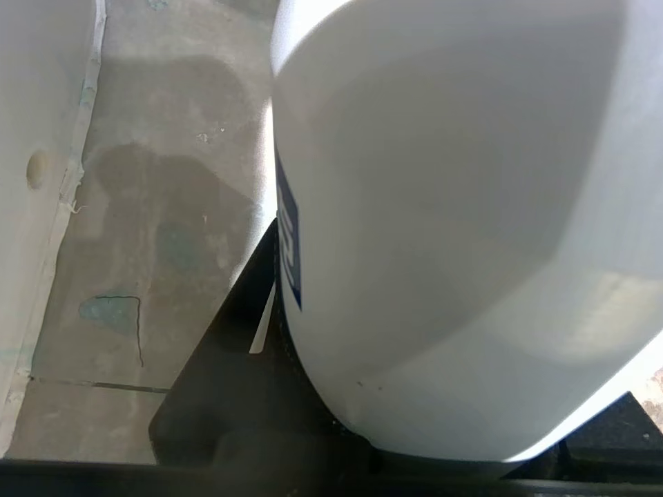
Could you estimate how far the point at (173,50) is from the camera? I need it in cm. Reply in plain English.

30.6 cm from the camera.

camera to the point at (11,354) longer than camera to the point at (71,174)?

Nope

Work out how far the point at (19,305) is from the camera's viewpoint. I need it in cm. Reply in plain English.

Its depth is about 23.3 cm.

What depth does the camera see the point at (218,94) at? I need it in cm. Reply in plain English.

30.1 cm, roughly.

